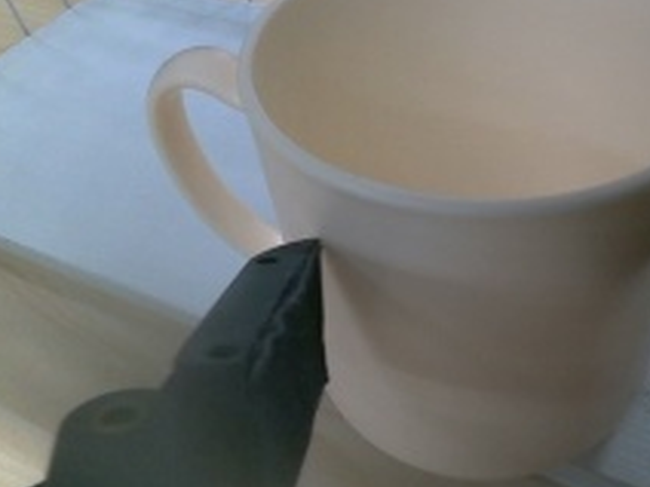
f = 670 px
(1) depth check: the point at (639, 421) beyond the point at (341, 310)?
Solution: Yes
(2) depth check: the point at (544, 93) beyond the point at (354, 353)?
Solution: Yes
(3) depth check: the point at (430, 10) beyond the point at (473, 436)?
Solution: Yes
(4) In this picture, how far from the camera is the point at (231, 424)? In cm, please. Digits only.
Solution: 7
